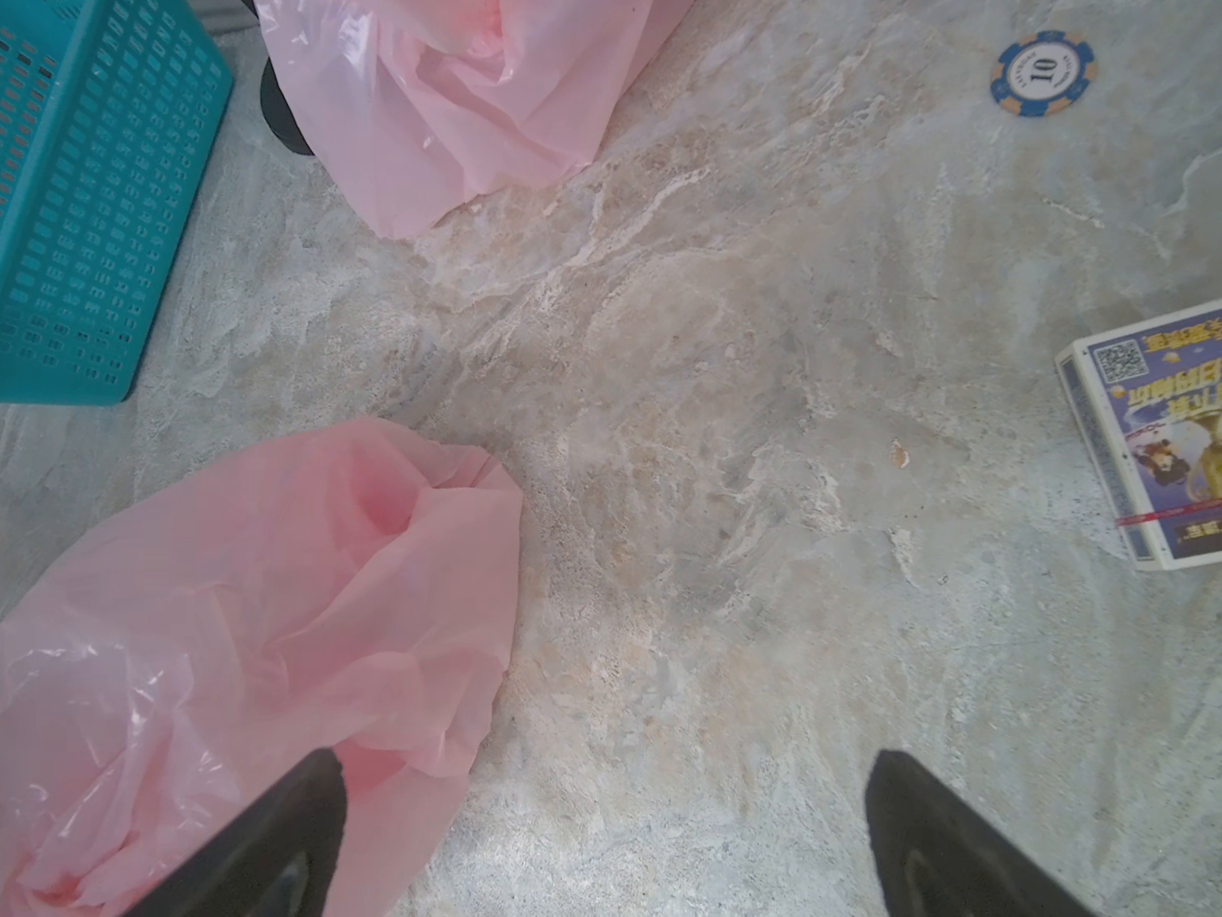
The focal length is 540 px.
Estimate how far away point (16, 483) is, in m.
0.469
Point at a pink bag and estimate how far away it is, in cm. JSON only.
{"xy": [455, 70], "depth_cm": 25.3}
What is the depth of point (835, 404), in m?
0.264
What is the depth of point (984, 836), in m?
0.071
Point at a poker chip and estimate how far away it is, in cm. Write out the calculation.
Position in the image: (1046, 67)
Edges: (1030, 35), (1055, 112)
Size in pixels = sqrt((1055 - 1030)^2 + (112 - 35)^2) = 81 px
Physical size: about 4.1 cm
Depth = focal length * physical size / size in pixels = 540 * 4.1 / 81 = 27.3 cm
